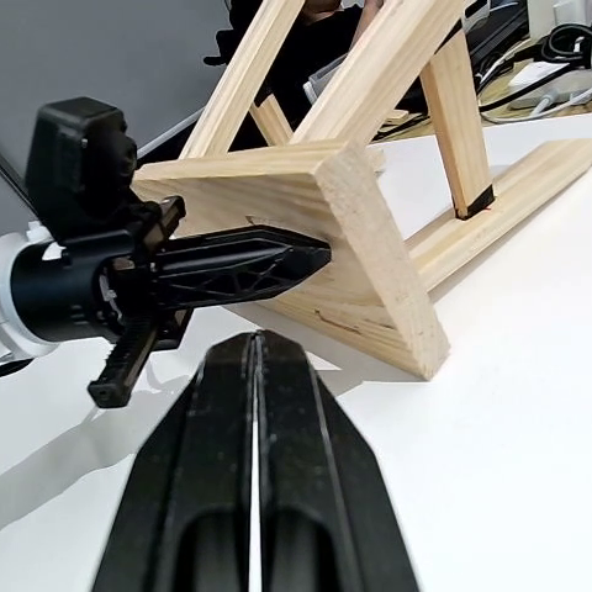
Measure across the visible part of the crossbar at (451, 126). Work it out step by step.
Physical size: about 3.0 cm
Edge pixels: (434, 129), (480, 121)
Size in the image = sqrt((480 - 434)^2 + (129 - 121)^2) = 47 px
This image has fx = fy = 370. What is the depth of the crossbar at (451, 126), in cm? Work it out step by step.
Depth = focal length * physical size / size in the image = 370 * 3.0 / 47 = 23.6 cm
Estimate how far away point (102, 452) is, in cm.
29.4
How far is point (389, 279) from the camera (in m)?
0.179
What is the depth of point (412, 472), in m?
0.179
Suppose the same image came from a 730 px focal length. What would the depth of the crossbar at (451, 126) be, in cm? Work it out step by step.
Depth = focal length * physical size / size in the image = 730 * 3.0 / 47 = 46.6 cm
